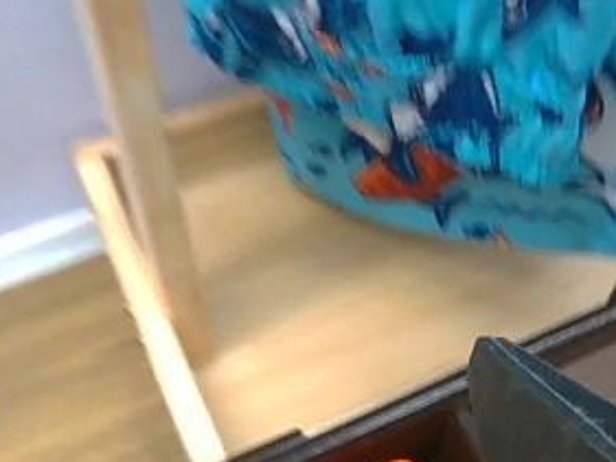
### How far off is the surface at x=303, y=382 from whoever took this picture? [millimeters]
441

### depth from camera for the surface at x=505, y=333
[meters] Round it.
0.46

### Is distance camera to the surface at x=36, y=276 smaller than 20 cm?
no

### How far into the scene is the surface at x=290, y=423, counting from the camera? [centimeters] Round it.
43

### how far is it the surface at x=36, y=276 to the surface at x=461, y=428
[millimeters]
304

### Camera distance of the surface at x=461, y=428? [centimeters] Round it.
28

